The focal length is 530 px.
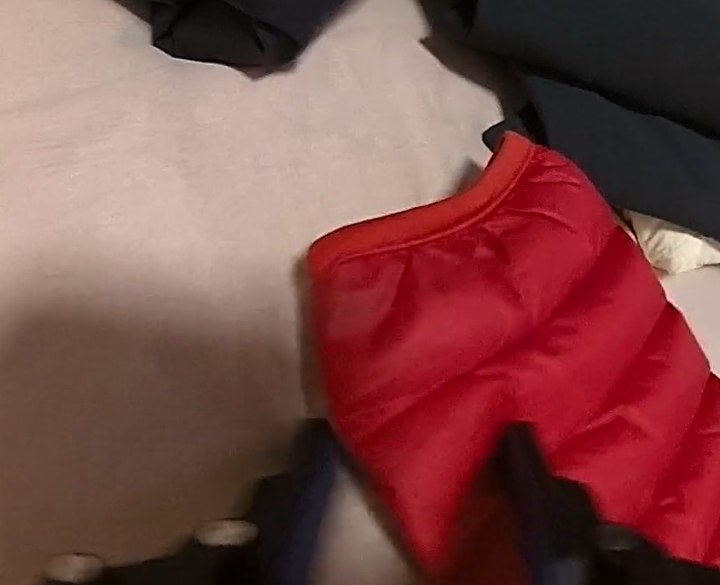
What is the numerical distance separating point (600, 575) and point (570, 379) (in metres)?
0.068

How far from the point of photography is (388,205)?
168 mm

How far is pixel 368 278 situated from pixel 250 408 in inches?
1.70

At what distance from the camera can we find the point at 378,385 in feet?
0.391

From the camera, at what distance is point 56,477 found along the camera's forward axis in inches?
3.90

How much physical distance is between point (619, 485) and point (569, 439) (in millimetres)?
20

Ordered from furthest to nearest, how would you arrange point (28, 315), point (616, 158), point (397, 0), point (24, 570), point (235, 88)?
point (397, 0) → point (616, 158) → point (235, 88) → point (28, 315) → point (24, 570)

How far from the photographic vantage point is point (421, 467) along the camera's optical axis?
0.113 meters

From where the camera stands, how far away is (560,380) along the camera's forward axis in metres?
0.129

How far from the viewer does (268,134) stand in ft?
0.532

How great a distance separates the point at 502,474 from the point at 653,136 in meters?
0.160

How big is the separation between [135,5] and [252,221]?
0.107 metres

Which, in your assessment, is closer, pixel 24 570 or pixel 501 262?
pixel 24 570

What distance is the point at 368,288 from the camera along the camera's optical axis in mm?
129

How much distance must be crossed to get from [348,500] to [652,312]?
4.37 inches

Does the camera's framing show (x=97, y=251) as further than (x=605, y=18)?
No

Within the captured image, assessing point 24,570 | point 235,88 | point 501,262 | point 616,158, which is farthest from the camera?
point 616,158

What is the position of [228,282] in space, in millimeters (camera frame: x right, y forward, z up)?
(-35, 136, 3)

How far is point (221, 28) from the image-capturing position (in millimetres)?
151

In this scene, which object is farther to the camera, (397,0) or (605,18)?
(397,0)

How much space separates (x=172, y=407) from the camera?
0.117 metres

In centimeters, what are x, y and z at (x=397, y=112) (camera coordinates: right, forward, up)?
(1.3, 19.0, 6.8)

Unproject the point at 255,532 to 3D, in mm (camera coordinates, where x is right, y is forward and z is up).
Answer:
(-18, 81, -40)
